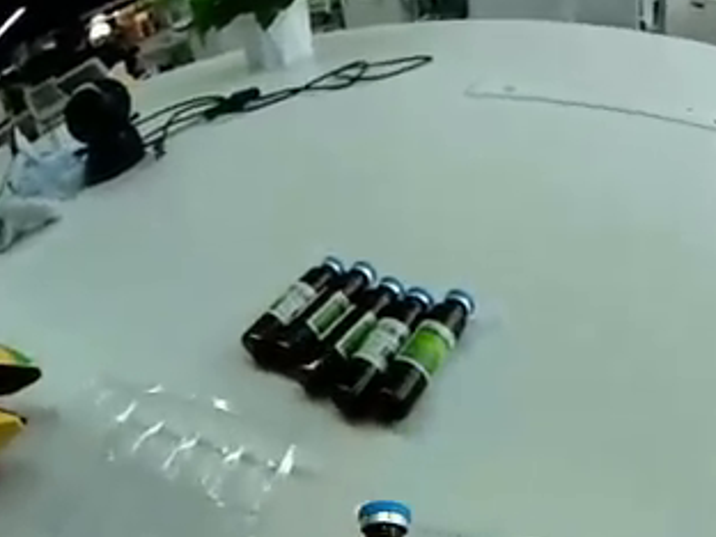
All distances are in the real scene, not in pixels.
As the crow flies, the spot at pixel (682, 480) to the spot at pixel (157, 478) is two hundred twenty-four millimetres.
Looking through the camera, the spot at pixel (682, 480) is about one hundred thirty-seven millimetres away.
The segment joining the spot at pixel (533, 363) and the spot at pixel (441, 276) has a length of seventy-eight millimetres.
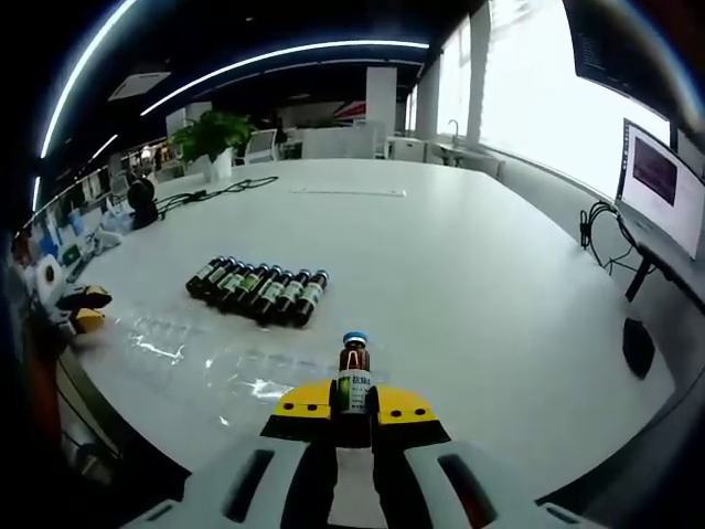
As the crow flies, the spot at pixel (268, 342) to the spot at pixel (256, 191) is five hundred thirty-eight millimetres.
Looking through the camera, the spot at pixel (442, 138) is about three thousand one hundred twenty-four millimetres away.
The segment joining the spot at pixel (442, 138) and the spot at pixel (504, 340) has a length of three thousand eight hundred twenty-eight millimetres.
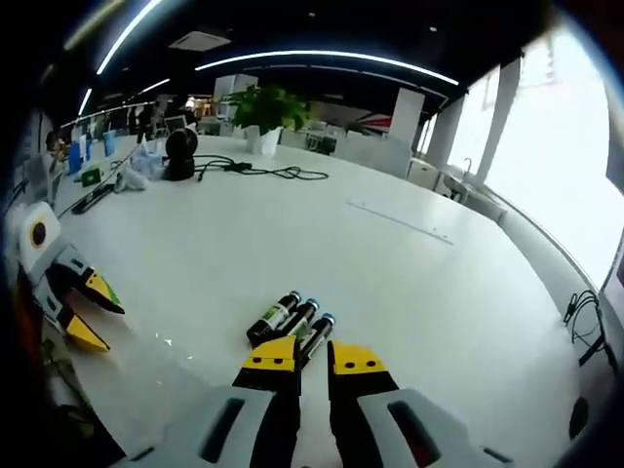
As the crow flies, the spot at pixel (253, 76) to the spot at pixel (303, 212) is six thousand eighty-one millimetres.
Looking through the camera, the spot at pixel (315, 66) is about three thousand seven hundred twenty-four millimetres away.
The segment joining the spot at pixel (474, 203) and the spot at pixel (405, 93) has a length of four thousand two hundred seventy-eight millimetres.
